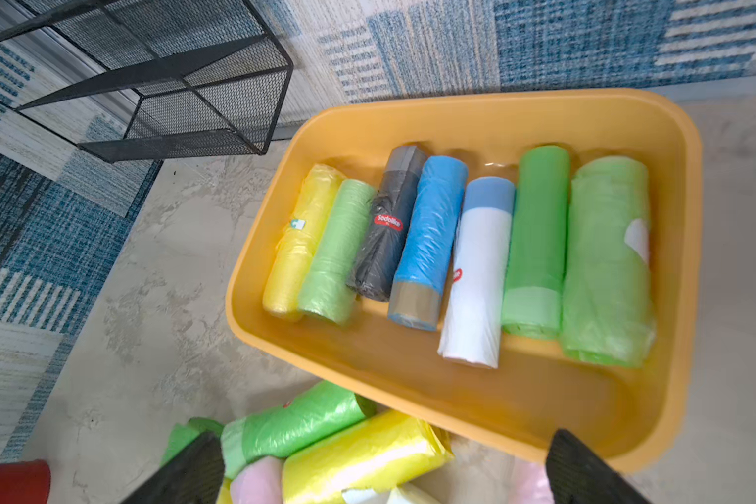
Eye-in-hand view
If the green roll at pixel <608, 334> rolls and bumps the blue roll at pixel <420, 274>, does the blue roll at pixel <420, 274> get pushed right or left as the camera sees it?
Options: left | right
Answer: left
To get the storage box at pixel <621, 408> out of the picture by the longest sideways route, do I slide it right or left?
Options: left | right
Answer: left
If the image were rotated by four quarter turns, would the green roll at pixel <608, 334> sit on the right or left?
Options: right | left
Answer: right
